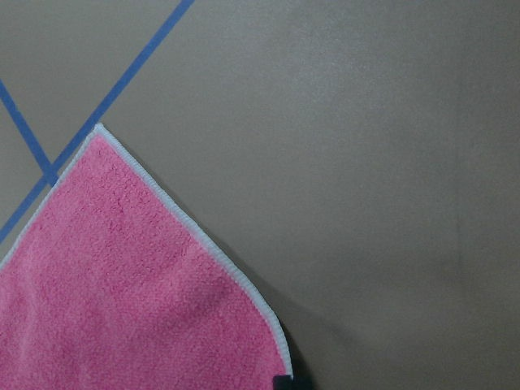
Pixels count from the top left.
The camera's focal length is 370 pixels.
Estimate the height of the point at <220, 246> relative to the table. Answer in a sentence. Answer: The point at <220, 246> is 0 millimetres above the table.
